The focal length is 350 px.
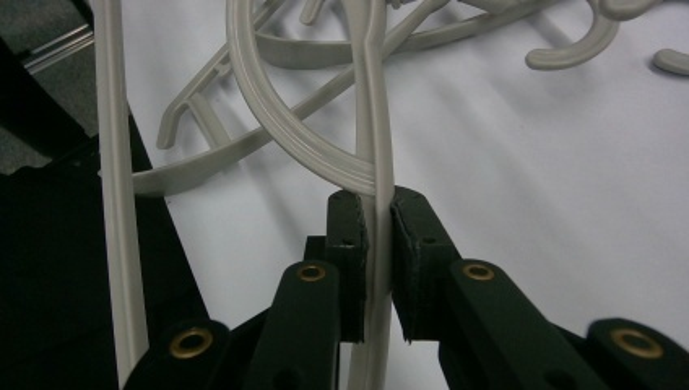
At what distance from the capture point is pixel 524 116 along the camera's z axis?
0.636 ft

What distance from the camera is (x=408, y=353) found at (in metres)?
0.161

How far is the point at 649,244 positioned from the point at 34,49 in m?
1.527

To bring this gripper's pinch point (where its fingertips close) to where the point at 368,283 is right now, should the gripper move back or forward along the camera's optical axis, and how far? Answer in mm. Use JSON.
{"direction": "back", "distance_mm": 22}

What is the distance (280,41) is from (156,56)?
0.095 m

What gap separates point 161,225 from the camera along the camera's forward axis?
0.200 meters

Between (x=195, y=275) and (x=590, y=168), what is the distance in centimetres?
21.2

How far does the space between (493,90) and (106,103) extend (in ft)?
0.613

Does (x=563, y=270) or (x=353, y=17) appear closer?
(x=353, y=17)

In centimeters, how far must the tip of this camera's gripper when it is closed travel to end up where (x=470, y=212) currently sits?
8.8

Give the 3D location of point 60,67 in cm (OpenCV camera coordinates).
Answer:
(-86.8, -39.0, 107.5)

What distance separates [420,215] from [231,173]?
144 millimetres

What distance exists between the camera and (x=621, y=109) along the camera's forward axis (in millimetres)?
189

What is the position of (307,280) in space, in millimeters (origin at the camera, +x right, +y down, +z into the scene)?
(-7, 16, 68)

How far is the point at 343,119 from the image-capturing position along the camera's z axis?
20.6cm

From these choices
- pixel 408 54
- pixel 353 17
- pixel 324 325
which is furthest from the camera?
pixel 408 54

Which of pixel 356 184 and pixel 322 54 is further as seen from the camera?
pixel 322 54

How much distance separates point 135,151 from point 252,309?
123 mm

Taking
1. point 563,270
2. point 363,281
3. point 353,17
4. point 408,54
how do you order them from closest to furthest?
point 363,281 → point 353,17 → point 563,270 → point 408,54

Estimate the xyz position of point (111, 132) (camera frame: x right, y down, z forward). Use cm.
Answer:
(-7.2, -1.9, 10.8)

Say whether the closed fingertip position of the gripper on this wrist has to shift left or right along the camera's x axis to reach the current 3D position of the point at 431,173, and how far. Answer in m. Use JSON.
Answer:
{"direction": "right", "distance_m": 0.038}

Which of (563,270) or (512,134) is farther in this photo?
(512,134)

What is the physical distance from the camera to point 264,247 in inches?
7.30

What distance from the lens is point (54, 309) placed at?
0.205 m

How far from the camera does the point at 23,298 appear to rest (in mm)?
208

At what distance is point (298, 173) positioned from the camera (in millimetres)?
198

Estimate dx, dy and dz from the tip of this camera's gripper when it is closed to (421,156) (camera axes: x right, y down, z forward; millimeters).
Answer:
(34, -27, 81)
